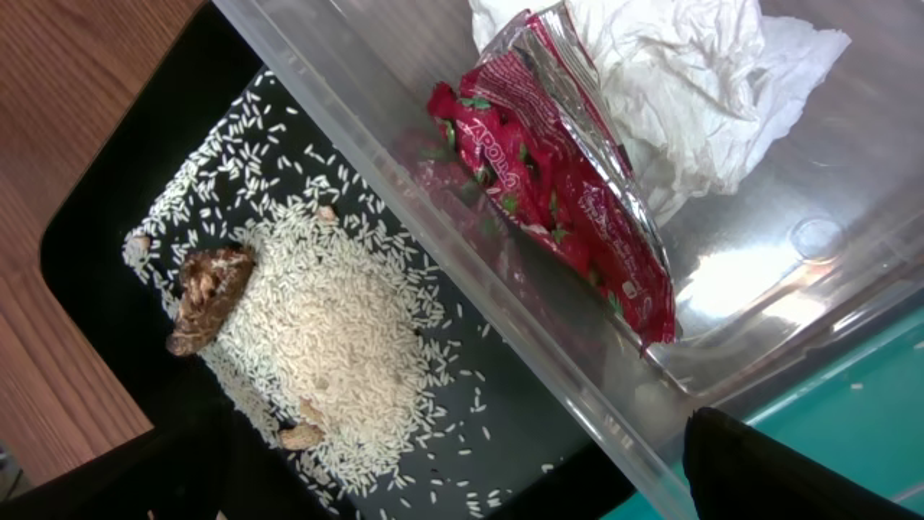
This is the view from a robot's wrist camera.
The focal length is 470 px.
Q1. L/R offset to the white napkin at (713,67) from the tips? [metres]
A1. 0.087 m to the right.

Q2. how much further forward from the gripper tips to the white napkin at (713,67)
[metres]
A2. It's 0.104 m.

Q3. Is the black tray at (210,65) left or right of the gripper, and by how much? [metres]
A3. It comes to 0.122 m to the left.

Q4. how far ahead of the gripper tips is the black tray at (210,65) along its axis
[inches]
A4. Around 6.8 in forward.

